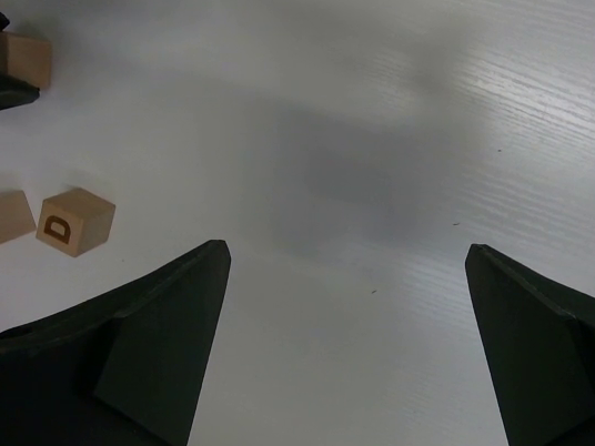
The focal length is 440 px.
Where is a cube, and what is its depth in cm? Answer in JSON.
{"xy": [76, 219], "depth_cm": 26.6}
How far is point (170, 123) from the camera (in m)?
0.27
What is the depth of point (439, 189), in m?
0.25
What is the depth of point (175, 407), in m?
0.11
